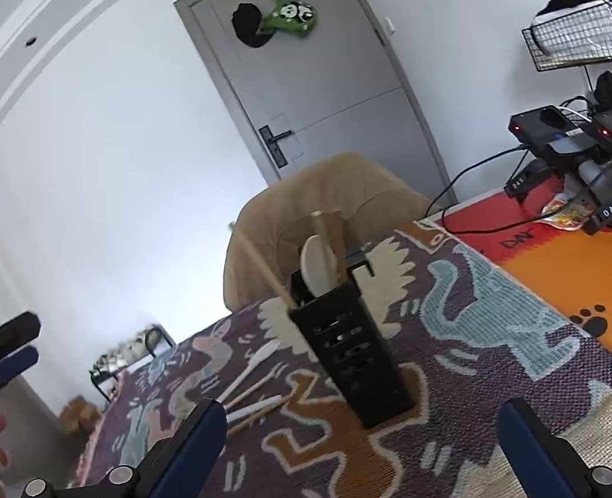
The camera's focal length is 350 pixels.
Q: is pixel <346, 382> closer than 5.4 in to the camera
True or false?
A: False.
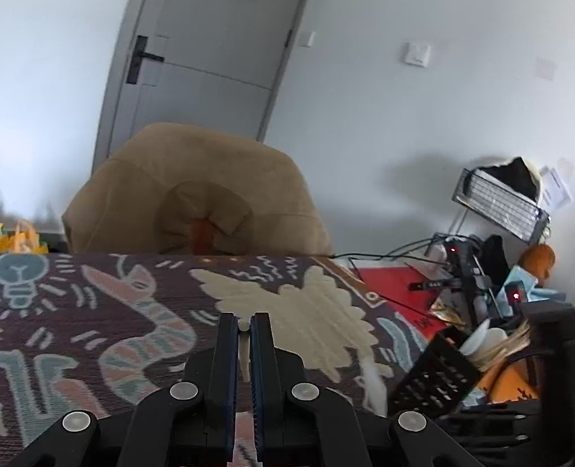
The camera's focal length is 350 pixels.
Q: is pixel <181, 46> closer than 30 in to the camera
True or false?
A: False.
